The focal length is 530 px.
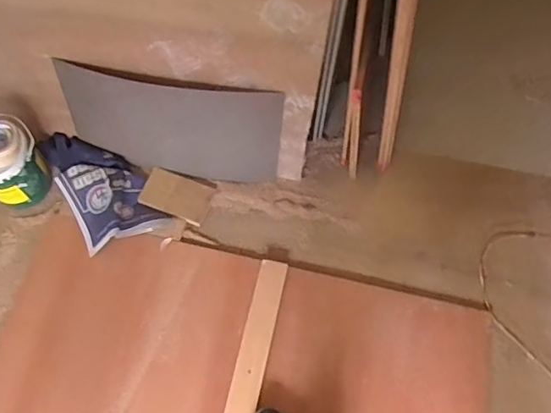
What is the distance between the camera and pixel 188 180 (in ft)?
4.885

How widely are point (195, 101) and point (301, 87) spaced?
28.1 centimetres

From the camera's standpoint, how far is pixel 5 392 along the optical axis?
1.258m

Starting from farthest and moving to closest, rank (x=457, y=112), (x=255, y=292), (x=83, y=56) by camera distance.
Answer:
(x=457, y=112), (x=255, y=292), (x=83, y=56)

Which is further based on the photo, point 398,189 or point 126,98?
point 398,189

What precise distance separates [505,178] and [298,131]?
0.614 metres

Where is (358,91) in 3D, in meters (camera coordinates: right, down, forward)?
(0.184, -0.255, 1.182)

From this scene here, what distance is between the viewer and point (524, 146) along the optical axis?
63.56 inches

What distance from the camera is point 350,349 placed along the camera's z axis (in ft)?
4.364

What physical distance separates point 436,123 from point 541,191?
1.147 feet

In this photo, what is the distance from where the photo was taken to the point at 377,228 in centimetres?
146.6

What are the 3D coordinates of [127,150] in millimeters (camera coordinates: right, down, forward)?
(-415, -158, 1462)

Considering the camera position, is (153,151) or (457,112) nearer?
(153,151)

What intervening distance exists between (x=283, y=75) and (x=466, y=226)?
26.33 inches

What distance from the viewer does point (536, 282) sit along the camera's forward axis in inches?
56.00

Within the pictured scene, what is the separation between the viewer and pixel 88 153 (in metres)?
1.485

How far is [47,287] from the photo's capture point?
136.5 cm

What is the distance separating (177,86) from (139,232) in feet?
1.318

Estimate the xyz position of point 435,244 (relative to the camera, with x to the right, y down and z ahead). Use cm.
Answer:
(43.2, 10.2, 145.1)

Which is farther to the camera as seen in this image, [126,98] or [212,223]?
[212,223]

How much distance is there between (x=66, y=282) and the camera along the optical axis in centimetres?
136.2

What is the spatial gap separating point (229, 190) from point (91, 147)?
1.362 ft

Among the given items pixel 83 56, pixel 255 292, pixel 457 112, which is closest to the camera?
pixel 83 56
